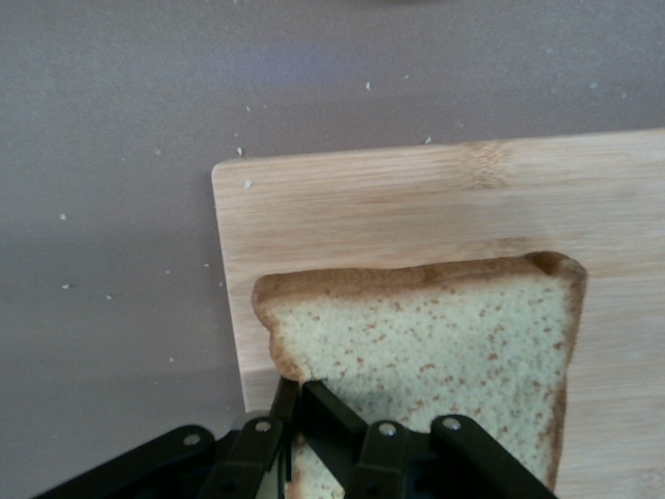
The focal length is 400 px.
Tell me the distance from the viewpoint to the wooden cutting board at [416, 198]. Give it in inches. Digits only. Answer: 5.9
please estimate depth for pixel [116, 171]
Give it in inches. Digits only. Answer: 6.3
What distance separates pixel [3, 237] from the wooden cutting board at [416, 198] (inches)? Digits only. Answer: 6.6
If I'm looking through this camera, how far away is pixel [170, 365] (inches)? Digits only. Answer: 7.1
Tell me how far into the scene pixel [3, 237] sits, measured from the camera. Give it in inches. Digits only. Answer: 6.5
